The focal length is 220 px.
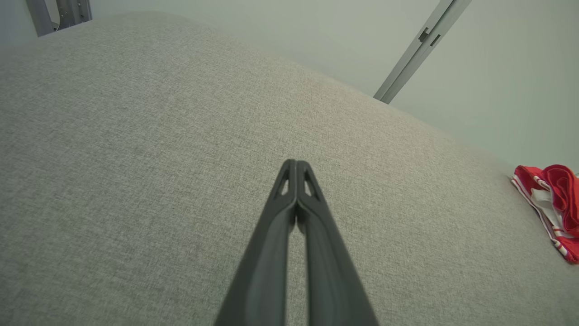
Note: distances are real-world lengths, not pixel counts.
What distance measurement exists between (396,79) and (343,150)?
0.566 m

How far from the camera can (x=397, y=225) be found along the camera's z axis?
0.692ft

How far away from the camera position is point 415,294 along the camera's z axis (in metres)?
0.176

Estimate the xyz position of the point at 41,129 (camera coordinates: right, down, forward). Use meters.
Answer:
(-0.178, -0.021, 0.150)

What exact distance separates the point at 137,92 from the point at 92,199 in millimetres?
110

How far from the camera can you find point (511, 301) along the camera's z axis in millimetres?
206

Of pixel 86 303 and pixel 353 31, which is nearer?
pixel 86 303

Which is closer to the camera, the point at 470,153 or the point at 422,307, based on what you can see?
the point at 422,307

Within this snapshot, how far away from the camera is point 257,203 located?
17.5 centimetres

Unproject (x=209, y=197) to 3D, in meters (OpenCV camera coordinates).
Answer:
(-0.059, 0.029, 0.164)

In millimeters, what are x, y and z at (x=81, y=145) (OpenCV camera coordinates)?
(-149, -9, 154)

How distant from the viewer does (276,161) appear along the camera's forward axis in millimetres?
208

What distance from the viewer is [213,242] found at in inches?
5.83

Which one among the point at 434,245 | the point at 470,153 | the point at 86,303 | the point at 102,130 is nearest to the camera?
the point at 86,303

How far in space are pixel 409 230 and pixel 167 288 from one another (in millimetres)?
204

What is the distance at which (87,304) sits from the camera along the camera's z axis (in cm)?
11.1

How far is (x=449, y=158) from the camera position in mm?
346

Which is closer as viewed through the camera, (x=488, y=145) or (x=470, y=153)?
(x=470, y=153)

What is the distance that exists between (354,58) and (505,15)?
38.8 centimetres

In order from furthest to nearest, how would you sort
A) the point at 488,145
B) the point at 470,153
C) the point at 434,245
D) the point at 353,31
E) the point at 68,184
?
the point at 488,145 > the point at 353,31 > the point at 470,153 > the point at 434,245 > the point at 68,184

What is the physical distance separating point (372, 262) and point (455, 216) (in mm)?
144

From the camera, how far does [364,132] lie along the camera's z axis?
298 millimetres

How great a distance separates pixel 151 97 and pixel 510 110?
0.978 m
